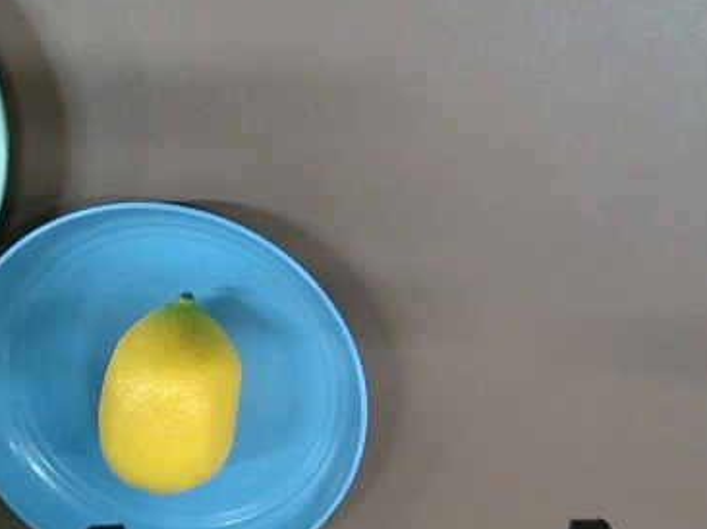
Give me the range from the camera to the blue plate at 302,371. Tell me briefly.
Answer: Close to 0.367 m.
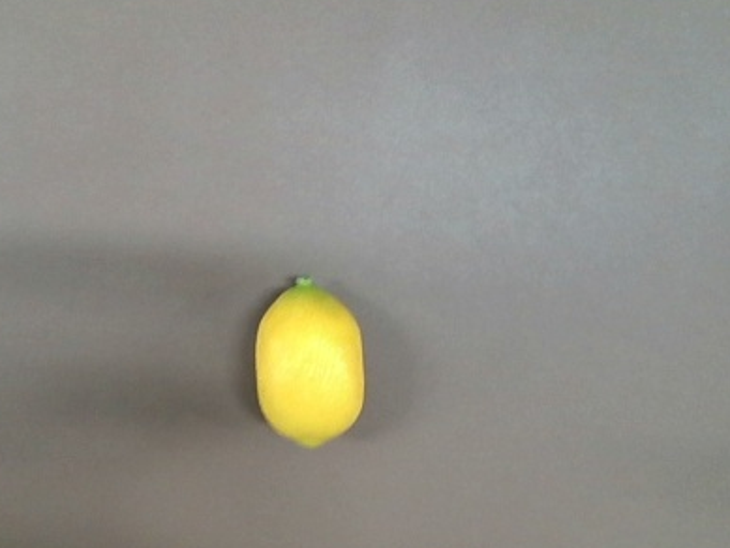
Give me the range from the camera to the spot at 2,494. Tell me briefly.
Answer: Close to 0.430 m.
